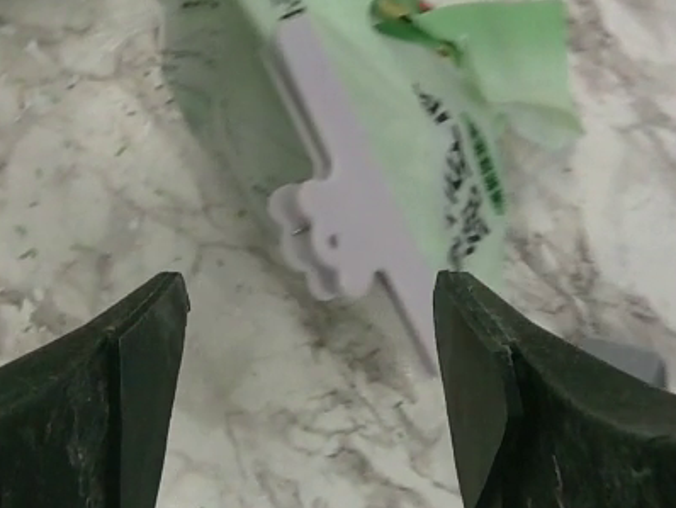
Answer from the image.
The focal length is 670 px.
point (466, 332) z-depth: 0.118 m
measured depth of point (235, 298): 0.409 m
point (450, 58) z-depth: 0.310 m
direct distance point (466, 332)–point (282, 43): 0.154 m
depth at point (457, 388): 0.127 m
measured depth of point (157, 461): 0.124 m
